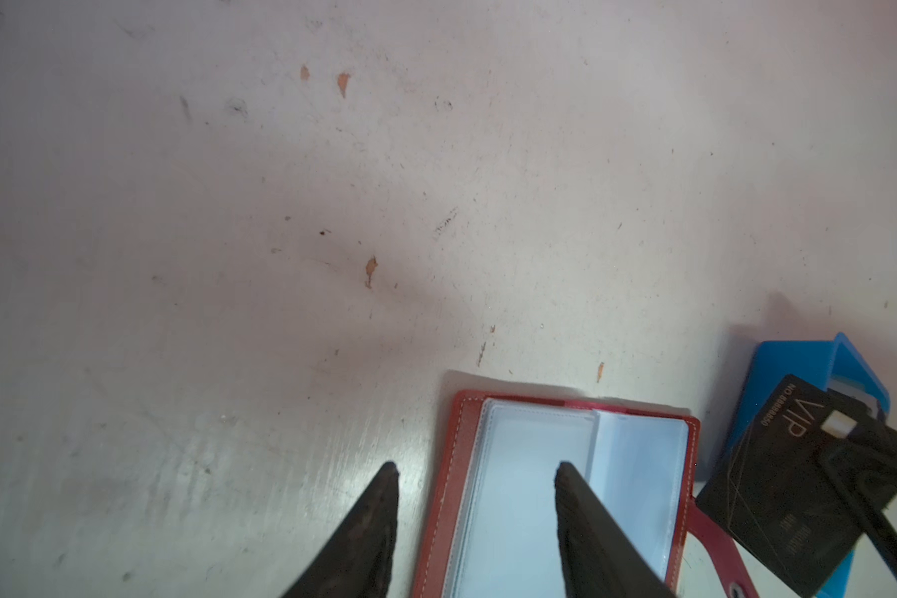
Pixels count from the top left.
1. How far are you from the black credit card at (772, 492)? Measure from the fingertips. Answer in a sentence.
Measured from the fingertips, the black credit card at (772, 492) is 17.6 cm away.
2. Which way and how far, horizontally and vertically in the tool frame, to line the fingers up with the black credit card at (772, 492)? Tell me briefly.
Go 15.2 cm right and 7.4 cm down.
